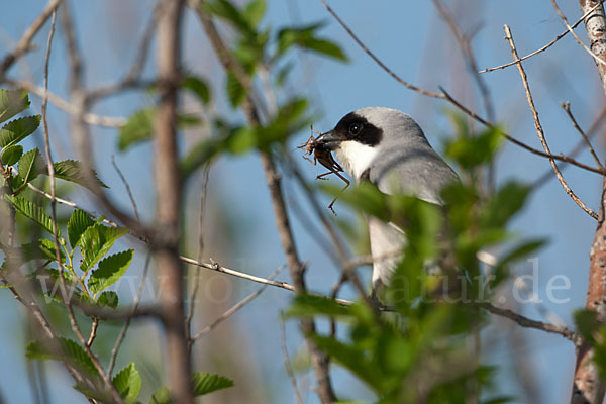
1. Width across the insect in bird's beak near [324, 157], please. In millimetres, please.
roughly 18 millimetres
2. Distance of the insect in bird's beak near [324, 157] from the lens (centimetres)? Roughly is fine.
roughly 51 centimetres
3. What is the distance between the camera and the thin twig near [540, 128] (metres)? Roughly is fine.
roughly 0.38 metres
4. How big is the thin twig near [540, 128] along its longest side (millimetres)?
roughly 74 millimetres
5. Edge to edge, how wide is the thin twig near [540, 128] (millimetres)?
roughly 2 millimetres
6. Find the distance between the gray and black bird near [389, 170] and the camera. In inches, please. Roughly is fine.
roughly 18 inches
